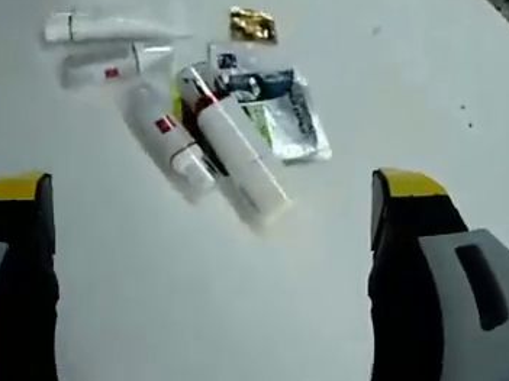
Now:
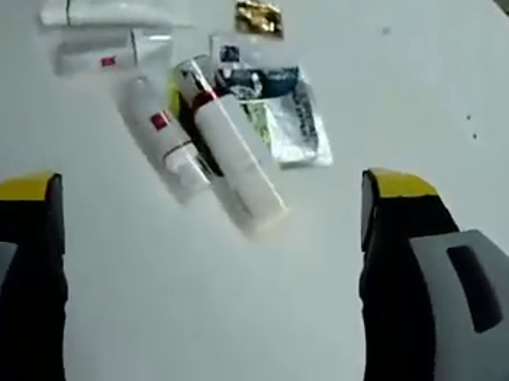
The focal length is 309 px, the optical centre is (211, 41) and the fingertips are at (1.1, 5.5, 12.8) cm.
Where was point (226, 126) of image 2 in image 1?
[228, 127]
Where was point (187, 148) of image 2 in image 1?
[192, 149]
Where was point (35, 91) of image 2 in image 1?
[41, 105]
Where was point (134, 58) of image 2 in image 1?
[136, 68]
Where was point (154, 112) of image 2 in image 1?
[158, 117]
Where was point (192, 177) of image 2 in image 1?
[198, 176]
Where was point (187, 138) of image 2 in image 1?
[192, 140]
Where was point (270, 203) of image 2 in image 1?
[274, 197]
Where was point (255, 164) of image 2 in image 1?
[258, 161]
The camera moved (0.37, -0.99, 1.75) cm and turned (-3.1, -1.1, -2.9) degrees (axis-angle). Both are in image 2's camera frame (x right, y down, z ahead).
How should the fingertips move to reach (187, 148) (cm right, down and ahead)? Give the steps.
Same point in image 1: (192, 149)
Lens distortion: small
Without the rotation = (192, 149) rotated by (3.1, 1.1, 2.9) degrees = (193, 130)
Disparity in y = 130 − 148 = -18 px
Pixels from centre = 130 − 41 = 89 px
Depth = (focal length × move down − pixels from centre × move ahead) / disparity = (309 × (-0.99) − 89 × 1.75) / (-18) = (-305.91 − 155.75) / (-18) = -461.66 / (-18) = 25.6 cm
Right of the camera ≈ -2.0 cm
Down from the camera ≈ 9.3 cm
From the fingertips = (right, down, depth) − fingertips = (-2.0, 9.3, 25.6) − (1.1, 5.5, 12.8) = (-3.1, 3.8, 12.8) cm
Would the fingertips close on that exact spot? no
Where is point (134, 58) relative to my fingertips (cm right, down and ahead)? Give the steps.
Same point in image 1: (136, 68)
Lens distortion: too large to triangulate
Depth ≈ 32.1 cm
Right of the camera ≈ -8.2 cm
Down from the camera ≈ 1.8 cm
From the fingertips = (right, down, depth) − fingertips = (-8.2, 1.8, 32.1) − (1.1, 5.5, 12.8) = (-9.3, -3.7, 19.3) cm
Would the fingertips close on that exact spot? no
